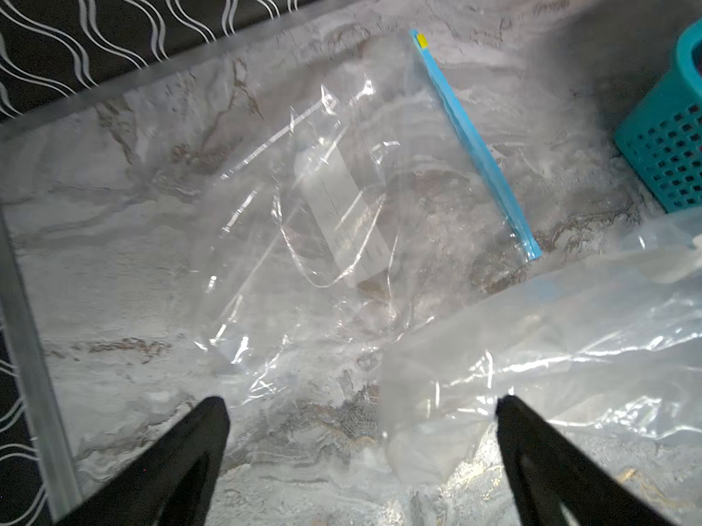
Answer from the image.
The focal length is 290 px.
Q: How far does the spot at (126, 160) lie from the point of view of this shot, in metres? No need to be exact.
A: 0.30 m
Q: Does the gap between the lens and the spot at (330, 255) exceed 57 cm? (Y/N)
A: N
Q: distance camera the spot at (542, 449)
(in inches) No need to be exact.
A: 3 in
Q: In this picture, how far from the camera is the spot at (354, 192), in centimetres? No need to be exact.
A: 30 cm
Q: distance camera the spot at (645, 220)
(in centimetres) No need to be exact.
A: 30 cm
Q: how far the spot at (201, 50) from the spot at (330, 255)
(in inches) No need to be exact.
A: 10 in
